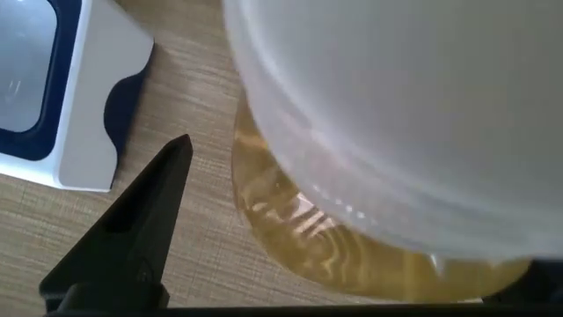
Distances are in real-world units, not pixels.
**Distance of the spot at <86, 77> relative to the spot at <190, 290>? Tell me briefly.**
Roughly 13.7cm.

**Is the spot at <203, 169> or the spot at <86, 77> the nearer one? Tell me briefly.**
The spot at <86, 77> is the nearer one.

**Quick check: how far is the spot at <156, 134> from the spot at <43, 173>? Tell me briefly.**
Best guess: 7.0cm.

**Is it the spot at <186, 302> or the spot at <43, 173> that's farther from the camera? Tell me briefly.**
The spot at <186, 302>, by depth.

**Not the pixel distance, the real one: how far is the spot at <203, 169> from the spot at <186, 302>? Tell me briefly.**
approx 8.6cm

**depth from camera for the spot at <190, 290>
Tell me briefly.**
Roughly 18.5cm from the viewpoint.

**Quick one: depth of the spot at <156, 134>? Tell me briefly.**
Estimated at 19.5cm.

